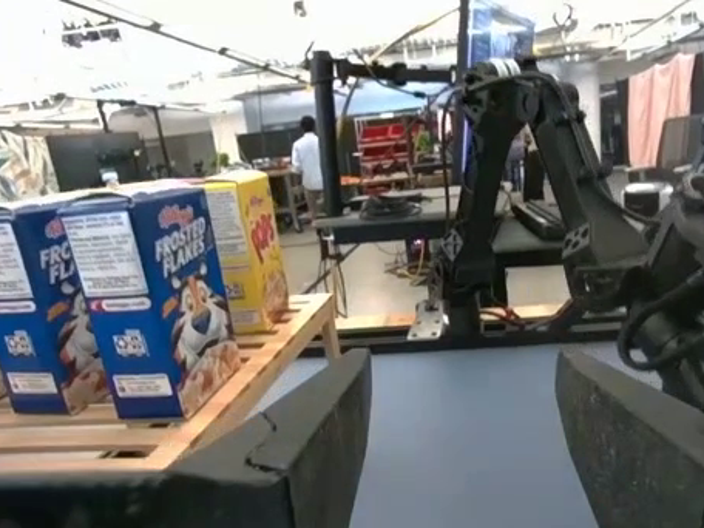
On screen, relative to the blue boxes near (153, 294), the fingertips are lower.
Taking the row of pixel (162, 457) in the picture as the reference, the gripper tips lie above it.
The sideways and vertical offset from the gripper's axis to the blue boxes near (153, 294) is 15 centimetres to the left and 4 centimetres down.
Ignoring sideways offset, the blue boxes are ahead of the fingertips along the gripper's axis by 14 centimetres.
